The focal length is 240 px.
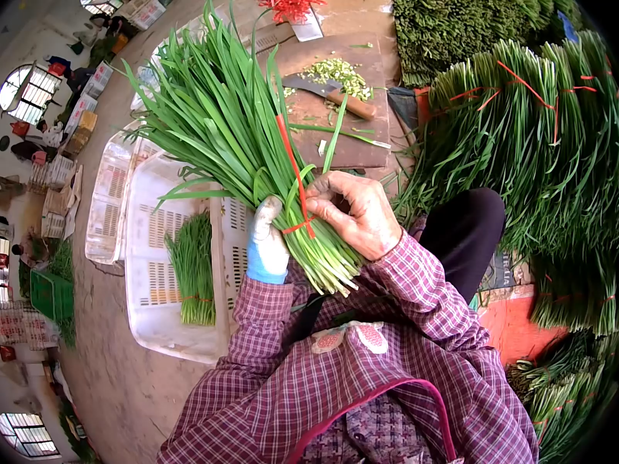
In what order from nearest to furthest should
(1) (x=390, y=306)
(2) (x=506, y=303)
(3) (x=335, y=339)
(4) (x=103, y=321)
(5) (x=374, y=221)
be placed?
1. (5) (x=374, y=221)
2. (3) (x=335, y=339)
3. (1) (x=390, y=306)
4. (2) (x=506, y=303)
5. (4) (x=103, y=321)

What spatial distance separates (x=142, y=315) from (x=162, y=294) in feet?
0.471

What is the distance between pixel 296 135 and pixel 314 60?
0.779 ft

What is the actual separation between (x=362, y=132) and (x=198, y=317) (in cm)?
86.1

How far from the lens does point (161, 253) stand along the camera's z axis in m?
0.833

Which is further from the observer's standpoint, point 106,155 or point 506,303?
point 106,155

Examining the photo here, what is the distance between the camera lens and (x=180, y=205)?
964mm

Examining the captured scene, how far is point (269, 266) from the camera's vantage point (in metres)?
0.321

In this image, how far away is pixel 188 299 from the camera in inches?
32.83

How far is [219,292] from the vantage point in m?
0.532

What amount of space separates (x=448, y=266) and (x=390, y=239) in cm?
18.2

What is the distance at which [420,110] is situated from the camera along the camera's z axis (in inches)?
29.59

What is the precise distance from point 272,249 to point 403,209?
564 mm

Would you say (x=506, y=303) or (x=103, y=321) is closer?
(x=506, y=303)

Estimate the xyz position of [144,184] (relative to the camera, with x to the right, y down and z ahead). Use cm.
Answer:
(-65.9, -18.7, 77.2)

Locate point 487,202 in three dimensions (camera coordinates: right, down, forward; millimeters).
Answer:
(287, -44, 300)

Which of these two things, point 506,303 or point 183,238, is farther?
point 183,238

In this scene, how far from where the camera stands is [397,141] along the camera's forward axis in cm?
77.9

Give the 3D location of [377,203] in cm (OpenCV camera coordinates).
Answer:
(7.0, -2.9, 23.7)

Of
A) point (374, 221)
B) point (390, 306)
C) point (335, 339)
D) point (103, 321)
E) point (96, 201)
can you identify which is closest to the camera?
point (374, 221)

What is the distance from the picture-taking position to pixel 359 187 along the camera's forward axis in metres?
0.237

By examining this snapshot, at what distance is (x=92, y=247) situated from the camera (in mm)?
863

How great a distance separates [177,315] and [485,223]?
104.7 centimetres
